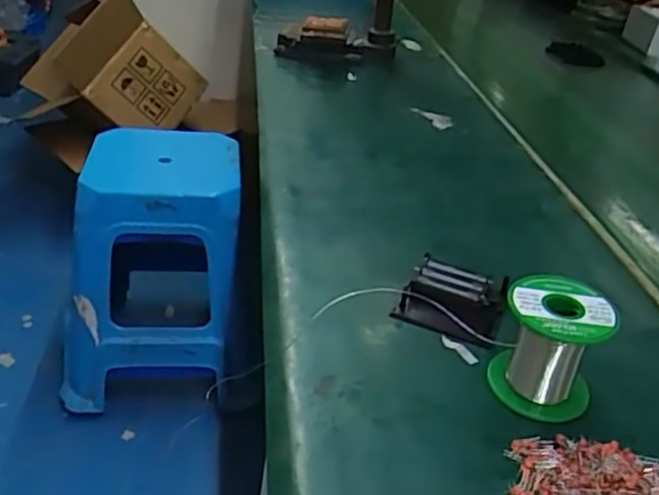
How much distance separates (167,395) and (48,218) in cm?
85.1

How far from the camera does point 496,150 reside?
0.869 meters

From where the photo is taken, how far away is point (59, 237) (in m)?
1.815

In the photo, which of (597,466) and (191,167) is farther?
(191,167)

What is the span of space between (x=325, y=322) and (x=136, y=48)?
4.847 ft

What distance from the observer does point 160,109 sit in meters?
1.815

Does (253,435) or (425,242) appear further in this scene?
(253,435)

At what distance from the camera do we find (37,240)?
1.825m

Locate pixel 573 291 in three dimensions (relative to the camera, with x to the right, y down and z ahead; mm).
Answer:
(163, 29, 438)

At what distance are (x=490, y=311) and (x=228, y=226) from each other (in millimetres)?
770

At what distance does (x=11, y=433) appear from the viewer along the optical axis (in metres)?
1.311

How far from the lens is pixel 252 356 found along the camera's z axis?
1.303 metres

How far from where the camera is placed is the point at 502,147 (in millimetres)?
870

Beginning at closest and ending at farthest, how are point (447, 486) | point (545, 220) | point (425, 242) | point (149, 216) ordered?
1. point (447, 486)
2. point (425, 242)
3. point (545, 220)
4. point (149, 216)

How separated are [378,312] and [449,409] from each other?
106 mm

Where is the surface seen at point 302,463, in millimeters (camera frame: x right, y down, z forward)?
(-16, 127, 387)

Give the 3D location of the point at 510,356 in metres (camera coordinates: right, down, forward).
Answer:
(0.132, 0.080, 0.480)

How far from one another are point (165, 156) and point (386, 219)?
0.769 m

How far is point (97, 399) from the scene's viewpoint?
1.326 meters

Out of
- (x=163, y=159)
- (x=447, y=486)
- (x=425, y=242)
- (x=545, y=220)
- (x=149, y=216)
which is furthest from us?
(x=163, y=159)

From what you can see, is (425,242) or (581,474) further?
(425,242)

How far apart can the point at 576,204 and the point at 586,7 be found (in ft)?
3.559

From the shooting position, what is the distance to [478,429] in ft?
1.389
